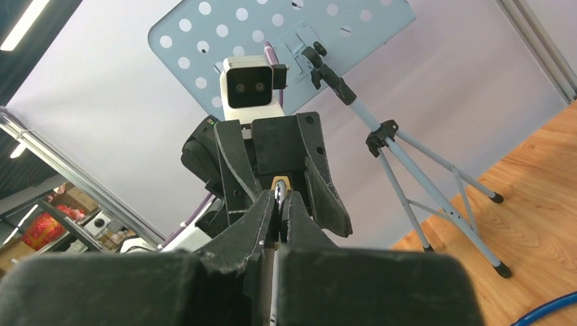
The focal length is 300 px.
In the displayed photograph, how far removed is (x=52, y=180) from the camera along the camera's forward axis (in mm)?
4270

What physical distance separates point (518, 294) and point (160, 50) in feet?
2.334

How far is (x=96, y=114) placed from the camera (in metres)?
0.739

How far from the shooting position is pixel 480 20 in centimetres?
68.3

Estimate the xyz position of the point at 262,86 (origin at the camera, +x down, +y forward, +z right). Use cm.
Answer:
(-7.0, 27.7, -2.3)

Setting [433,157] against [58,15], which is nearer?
[433,157]

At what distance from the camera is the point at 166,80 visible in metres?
0.717

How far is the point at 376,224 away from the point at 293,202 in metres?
0.768

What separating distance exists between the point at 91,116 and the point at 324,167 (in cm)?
73.3

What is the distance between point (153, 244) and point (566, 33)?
1090 millimetres

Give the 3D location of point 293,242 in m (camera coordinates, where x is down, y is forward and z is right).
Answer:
(0.022, 0.083, 0.001)

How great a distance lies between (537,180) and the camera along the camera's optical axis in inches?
23.73

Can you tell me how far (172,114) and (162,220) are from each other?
29.2cm

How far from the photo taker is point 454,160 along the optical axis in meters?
0.781

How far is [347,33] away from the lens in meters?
0.531

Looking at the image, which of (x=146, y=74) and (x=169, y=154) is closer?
(x=146, y=74)

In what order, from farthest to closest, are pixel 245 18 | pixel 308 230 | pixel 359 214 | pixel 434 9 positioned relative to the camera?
pixel 359 214 → pixel 434 9 → pixel 245 18 → pixel 308 230

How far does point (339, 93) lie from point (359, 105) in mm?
44

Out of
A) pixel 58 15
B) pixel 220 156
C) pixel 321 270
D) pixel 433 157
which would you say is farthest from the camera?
pixel 58 15

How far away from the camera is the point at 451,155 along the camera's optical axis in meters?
0.776

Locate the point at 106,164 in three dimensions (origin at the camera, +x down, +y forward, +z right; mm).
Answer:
(3, 776, -470)

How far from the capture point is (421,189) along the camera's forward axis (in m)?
0.800

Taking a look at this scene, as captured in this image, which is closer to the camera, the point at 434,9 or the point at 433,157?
the point at 433,157
